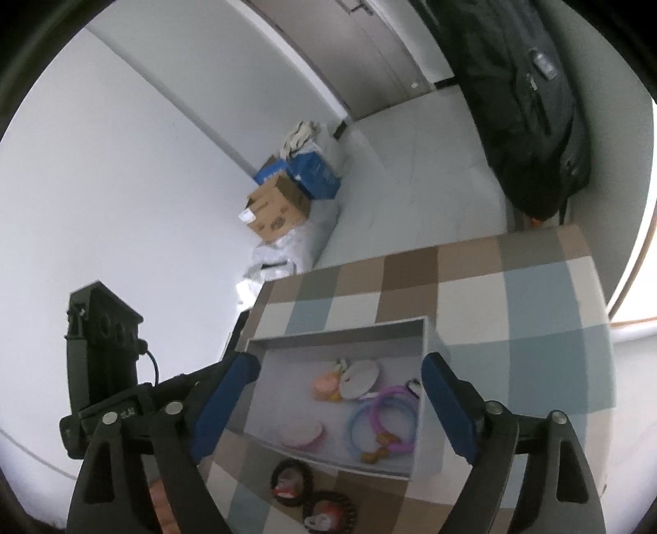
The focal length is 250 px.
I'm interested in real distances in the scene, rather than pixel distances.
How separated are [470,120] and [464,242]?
4.584 ft

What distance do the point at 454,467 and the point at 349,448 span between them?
0.288ft

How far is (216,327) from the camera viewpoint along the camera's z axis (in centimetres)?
105.2

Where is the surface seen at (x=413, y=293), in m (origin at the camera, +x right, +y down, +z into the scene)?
(0.075, 0.008, 0.236)

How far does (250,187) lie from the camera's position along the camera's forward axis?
4.058 ft

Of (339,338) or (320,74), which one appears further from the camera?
(320,74)

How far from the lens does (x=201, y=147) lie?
1003mm

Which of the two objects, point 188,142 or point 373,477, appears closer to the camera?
point 373,477

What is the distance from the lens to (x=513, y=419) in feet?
0.19

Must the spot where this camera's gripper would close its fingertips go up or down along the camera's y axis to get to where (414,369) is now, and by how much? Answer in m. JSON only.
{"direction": "down", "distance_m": 0.031}

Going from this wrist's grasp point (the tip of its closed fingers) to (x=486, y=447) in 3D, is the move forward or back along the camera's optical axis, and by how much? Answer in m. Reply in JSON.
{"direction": "back", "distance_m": 0.078}

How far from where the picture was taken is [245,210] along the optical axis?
3.583 ft

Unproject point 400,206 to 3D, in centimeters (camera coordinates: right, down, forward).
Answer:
(27.4, -33.3, 100.8)

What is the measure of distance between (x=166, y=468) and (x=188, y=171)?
1265 mm

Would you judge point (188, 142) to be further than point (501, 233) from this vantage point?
Yes

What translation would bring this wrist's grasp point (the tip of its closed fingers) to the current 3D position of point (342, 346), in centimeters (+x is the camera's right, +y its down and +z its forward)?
(0.5, 1.4, 7.7)

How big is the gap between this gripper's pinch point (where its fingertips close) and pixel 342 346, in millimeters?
79

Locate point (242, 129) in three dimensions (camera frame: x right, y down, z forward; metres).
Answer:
(-0.551, -0.923, 1.217)

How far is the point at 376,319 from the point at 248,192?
1.22 meters

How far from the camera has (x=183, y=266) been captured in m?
0.95

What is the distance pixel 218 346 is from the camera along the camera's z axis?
104.9 cm

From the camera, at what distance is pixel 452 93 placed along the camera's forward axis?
4.607 ft

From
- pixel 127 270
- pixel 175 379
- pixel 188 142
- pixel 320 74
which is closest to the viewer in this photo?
pixel 175 379

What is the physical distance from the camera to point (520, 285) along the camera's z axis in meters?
0.17

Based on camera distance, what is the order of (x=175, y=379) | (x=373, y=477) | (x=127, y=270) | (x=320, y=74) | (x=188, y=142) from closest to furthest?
(x=175, y=379) → (x=373, y=477) → (x=127, y=270) → (x=188, y=142) → (x=320, y=74)

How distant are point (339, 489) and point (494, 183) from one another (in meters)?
1.00

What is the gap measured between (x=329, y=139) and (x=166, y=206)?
99.8 centimetres
